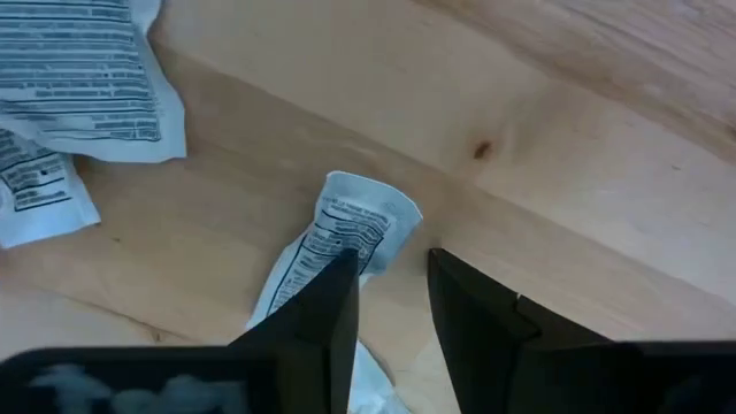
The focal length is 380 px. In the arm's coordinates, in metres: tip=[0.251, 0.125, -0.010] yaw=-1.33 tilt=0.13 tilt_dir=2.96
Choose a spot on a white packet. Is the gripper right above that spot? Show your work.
White packet: at (366, 214)
Spot straight below the gripper: (401, 268)
Error right in the picture ≈ -0.010 m
Error up in the picture ≈ 0.019 m
Picture right, in the arm's axes = (cos(yaw), sin(yaw)) = (cos(-1.33), sin(-1.33)) = (0.238, -0.971)
Picture up, in the arm's axes = (-sin(yaw), cos(yaw)) = (0.971, 0.238)
Move = error right × picture right + error up × picture up = -0.010 × (0.238, -0.971) + 0.019 × (0.971, 0.238) = (0.016, 0.014) m
New position = tip + move = (0.251, 0.125) + (0.016, 0.014) = (0.267, 0.139) m
Distance to move = √(0.016² + 0.014²) = 0.021 m
Lined up (within 0.02 m)? 0.021 ≥ 0.02, so no
